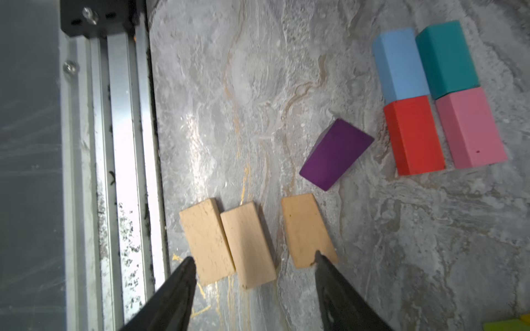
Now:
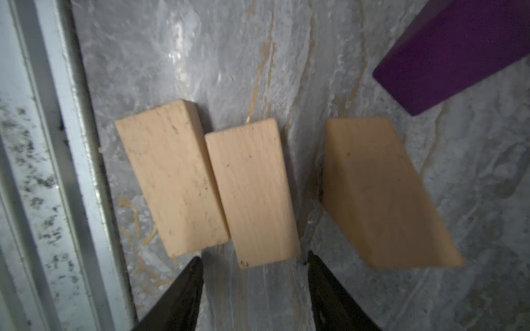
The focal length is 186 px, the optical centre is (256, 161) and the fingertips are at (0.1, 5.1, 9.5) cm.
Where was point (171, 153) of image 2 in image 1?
[204, 225]
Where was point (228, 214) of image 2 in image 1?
[233, 255]
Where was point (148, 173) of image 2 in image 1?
[193, 237]
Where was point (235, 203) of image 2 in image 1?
[237, 248]
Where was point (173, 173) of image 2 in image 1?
[205, 235]
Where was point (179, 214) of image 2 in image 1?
[208, 258]
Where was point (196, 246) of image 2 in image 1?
[217, 277]
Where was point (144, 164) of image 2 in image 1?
[191, 232]
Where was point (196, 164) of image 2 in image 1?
[216, 229]
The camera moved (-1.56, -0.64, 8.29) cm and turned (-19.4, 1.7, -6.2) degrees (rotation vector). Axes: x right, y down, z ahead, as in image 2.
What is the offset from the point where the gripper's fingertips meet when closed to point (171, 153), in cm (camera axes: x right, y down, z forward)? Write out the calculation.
Match in image 1: (204, 225)
Lens distortion: small
Without the rotation = (204, 225) rotated by (19.4, -1.7, 6.2) degrees = (198, 154)
Disparity in x = 198 − 171 = 27 px
Pixels from centre = 198 − 256 = -58 px
Depth = (focal length × move right − pixels from centre × move ahead) / disparity = (186 × (-1.56) − (-58) × 8.29) / 27 = (-290.16 − (-480.82)) / 27 = 190.66 / 27 = 7.1 cm
Right of the camera = (x − centre x) × depth / focal length = (171 − 256) × 7.1 / 186 = -3.2 cm
Down from the camera = (y − centre y) × depth / focal length = (153 − 161) × 7.1 / 186 = -0.3 cm
From the fingertips = (right, down, depth) − fingertips = (-3.2, -0.3, 7.1) − (0.1, 5.1, 9.5) = (-3.3, -5.4, -2.4) cm
Between the fingers? no
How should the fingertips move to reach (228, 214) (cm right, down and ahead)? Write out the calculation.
Match in image 1: (233, 255)
Lens distortion: small, but non-square pixels can throw off triangulation
Estimated depth ≈ 7.8 cm
Right of the camera ≈ -1.2 cm
Down from the camera ≈ 2.0 cm
From the fingertips = (right, down, depth) − fingertips = (-1.2, 2.0, 7.8) − (0.1, 5.1, 9.5) = (-1.3, -3.1, -1.7) cm
Between the fingers? no
